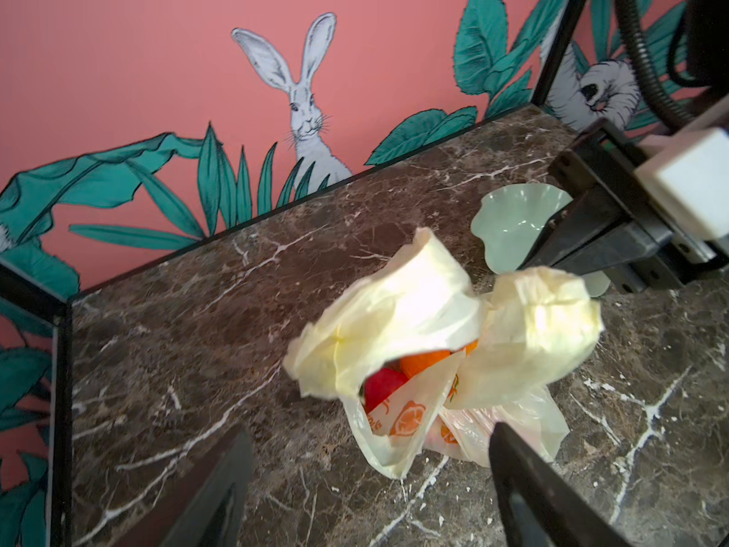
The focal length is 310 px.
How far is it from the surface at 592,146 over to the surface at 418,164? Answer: Estimated: 55.8 cm.
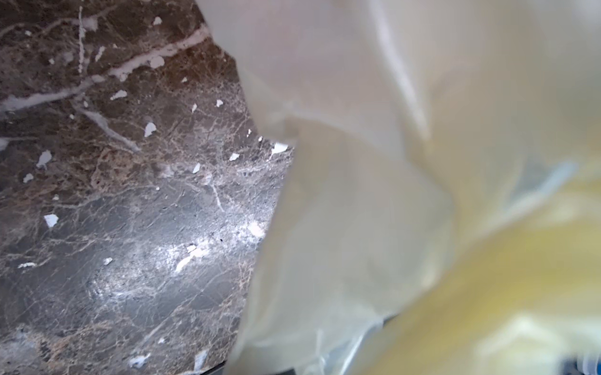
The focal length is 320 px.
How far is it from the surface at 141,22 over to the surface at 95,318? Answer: Estimated: 16.1 cm.
